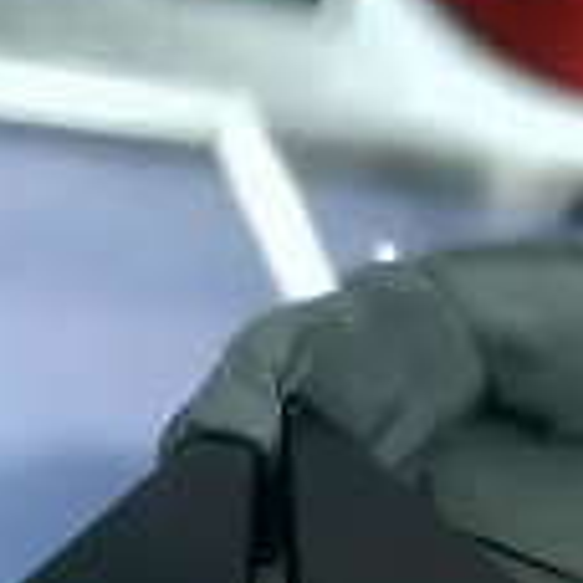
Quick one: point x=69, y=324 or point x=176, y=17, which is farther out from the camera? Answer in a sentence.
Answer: In this photo, of point x=176, y=17 and point x=69, y=324, the more distant one is point x=176, y=17.
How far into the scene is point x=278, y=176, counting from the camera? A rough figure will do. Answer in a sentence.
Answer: Point x=278, y=176 is at a depth of 42 inches.
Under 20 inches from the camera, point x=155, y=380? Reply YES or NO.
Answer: NO
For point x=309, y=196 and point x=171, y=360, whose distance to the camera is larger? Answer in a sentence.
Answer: Looking at point x=309, y=196 and point x=171, y=360, the one further back is point x=309, y=196.
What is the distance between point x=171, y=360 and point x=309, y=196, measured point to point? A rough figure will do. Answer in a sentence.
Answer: Between point x=171, y=360 and point x=309, y=196, the distance is 11 inches.
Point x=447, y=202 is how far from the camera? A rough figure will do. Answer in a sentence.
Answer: The estimated depth of point x=447, y=202 from the camera is 45 inches.
